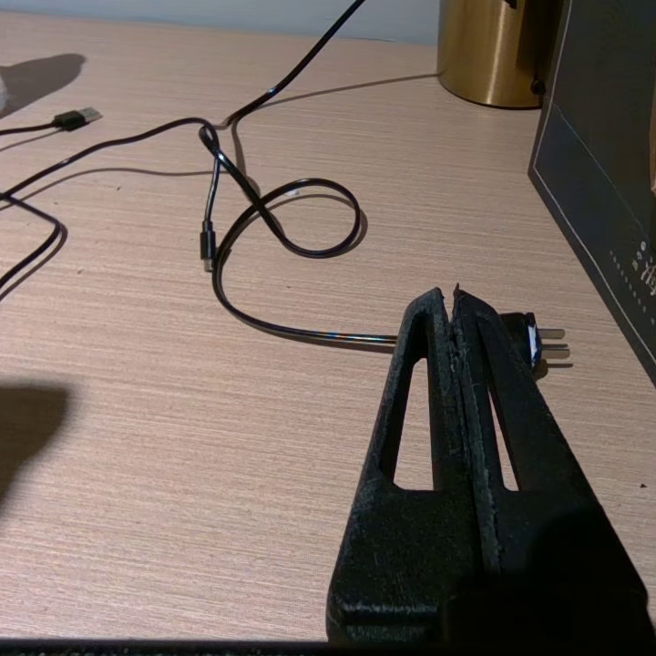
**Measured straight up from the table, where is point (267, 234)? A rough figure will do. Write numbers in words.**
Zero centimetres

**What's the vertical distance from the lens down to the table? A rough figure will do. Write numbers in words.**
Twenty-three centimetres

